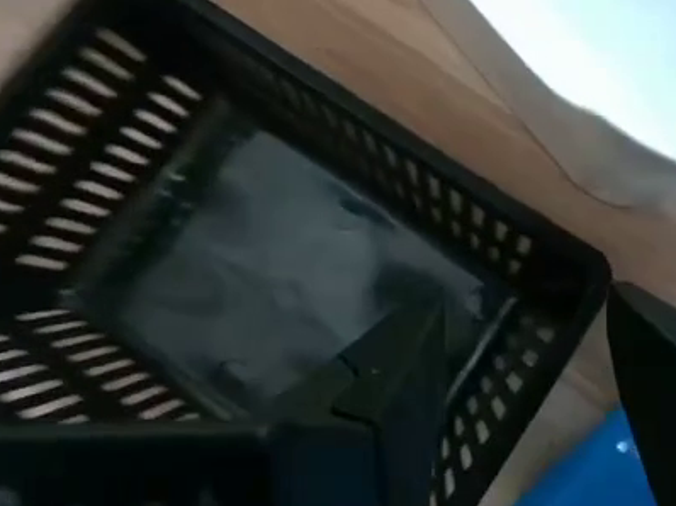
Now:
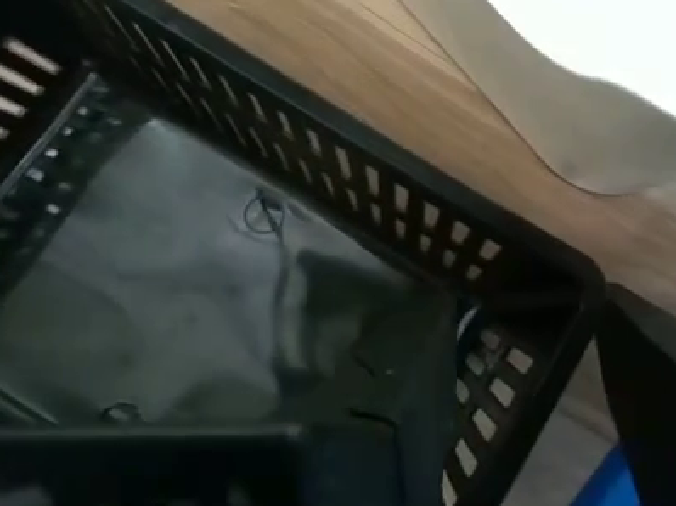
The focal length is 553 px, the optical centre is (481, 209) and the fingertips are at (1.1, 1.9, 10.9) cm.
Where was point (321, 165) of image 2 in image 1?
[395, 174]
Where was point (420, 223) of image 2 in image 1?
[470, 223]
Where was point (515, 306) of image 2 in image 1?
[544, 291]
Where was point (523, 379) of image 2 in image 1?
[546, 347]
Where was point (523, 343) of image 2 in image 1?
[548, 321]
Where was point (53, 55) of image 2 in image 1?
[197, 87]
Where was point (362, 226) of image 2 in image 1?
[426, 225]
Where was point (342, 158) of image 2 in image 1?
[411, 169]
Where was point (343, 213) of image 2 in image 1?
[412, 214]
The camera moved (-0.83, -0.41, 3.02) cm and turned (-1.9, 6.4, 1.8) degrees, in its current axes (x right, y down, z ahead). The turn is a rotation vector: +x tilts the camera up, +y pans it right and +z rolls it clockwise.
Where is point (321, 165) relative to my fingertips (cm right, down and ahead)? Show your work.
Match in image 1: (395, 174)
Lens distortion: small
Without the rotation = (395, 174) rotated by (1.9, -6.4, -1.8) degrees = (329, 158)
Disparity in x = 329 − 321 = 8 px, too small to triangulate
Depth by eye ≈ 11.8 cm
Right of the camera = (x − centre x) × depth ÷ focal length = (321 − 481) × 11.8 ÷ 553 = -3.4 cm
Down from the camera = (y − centre y) × depth ÷ focal length = (165 − 209) × 11.8 ÷ 553 = -0.9 cm
Offset = (right, down, depth) − fingertips = (-3.4, -0.9, 11.8) − (1.1, 1.9, 10.9) = (-4.5, -2.8, 0.9) cm
Is that point where the fingertips would close? no
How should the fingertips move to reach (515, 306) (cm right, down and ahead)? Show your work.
Match in image 1: (544, 291)
Lens distortion: small
Without the rotation = (544, 291) rotated by (1.9, -6.4, -1.8) degrees = (484, 271)
Disparity in y = 271 − 306 = -35 px
Pixels from centre = 271 − 209 = 62 px
Depth = (focal length × move down − pixels from centre × move ahead) ÷ disparity = (553 × (-0.41) − 62 × 3.02) ÷ (-35) = (-226.73 − 187.24) ÷ (-35) = -413.97 ÷ (-35) = 11.8 cm
Right of the camera = (x − centre x) × depth ÷ focal length = (515 − 481) × 11.8 ÷ 553 = 0.7 cm
Down from the camera = (y − centre y) × depth ÷ focal length = (306 − 209) × 11.8 ÷ 553 = 2.1 cm
Offset = (right, down, depth) − fingertips = (0.7, 2.1, 11.8) − (1.1, 1.9, 10.9) = (-0.4, 0.2, 0.9) cm
Is that point where the fingertips would close? maybe
